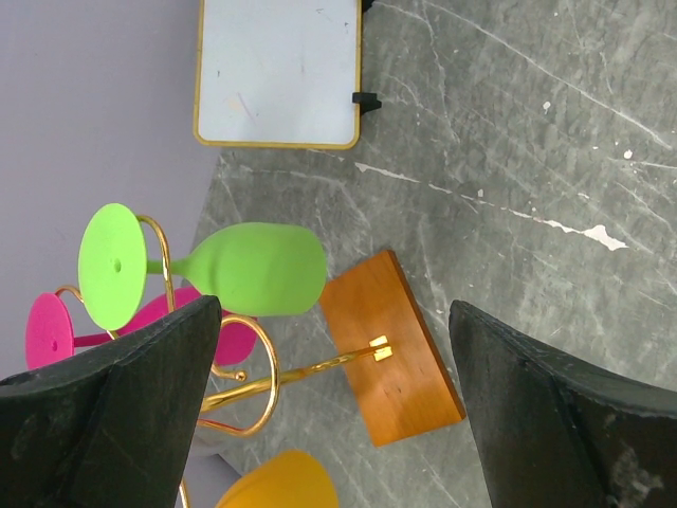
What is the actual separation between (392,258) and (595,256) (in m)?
0.214

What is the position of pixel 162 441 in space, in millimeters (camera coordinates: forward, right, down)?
(104, -44, 47)

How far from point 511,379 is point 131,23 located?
0.630 m

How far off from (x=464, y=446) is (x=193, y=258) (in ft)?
1.199

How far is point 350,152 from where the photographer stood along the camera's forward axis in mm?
567

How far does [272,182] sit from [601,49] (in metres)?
0.443

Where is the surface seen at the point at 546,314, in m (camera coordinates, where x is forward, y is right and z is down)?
(0.426, 0.216, 0.060)

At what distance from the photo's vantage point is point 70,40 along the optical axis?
1.605ft

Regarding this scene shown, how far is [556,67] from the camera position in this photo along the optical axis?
43.3 cm

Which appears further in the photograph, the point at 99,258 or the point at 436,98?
the point at 436,98

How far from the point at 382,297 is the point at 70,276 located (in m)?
0.448

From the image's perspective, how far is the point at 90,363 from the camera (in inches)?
3.33

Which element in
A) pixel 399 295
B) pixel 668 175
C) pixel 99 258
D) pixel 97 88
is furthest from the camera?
pixel 97 88

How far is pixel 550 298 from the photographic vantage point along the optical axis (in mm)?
425

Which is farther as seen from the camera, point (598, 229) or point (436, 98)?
point (436, 98)

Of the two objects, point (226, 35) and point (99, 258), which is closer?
point (99, 258)

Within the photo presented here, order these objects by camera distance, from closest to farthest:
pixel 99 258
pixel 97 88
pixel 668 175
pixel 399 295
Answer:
pixel 99 258, pixel 668 175, pixel 399 295, pixel 97 88

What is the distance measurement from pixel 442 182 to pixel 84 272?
383 millimetres

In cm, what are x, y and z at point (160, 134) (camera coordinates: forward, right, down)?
(62.1, -26.7, -18.4)

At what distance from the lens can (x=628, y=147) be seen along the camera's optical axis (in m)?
0.395

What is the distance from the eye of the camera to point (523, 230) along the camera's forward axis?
44.2cm

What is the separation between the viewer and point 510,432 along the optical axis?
9.9 centimetres

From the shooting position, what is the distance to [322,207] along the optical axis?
58.8 centimetres
